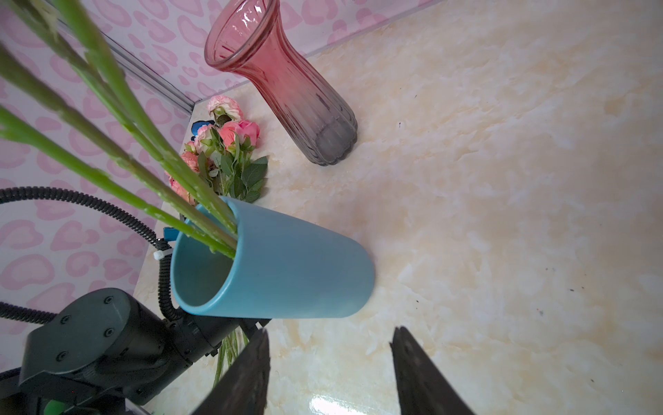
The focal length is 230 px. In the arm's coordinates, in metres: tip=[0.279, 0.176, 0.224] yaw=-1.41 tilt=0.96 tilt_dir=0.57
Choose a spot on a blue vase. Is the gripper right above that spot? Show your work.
Blue vase: at (300, 271)
Where the gripper would land: (418, 319)
Gap right in the picture ≈ -0.063 m
Gap up in the picture ≈ 0.039 m
Picture right, in the arm's axes = (cos(yaw), sin(yaw)) = (cos(-1.41), sin(-1.41)) = (0.160, -0.987)
Picture up, in the arm's axes = (-sin(yaw), cos(yaw)) = (0.987, 0.160)
Move = gap right × picture right + gap up × picture up = -0.063 × (0.160, -0.987) + 0.039 × (0.987, 0.160) = (0.028, 0.068) m
Goal = tip + move = (0.279, 0.176) + (0.028, 0.068) = (0.307, 0.244) m
Distance to move = √(0.028² + 0.068²) = 0.074 m
Lined up (within 0.02 m)? 0.074 ≥ 0.02, so no
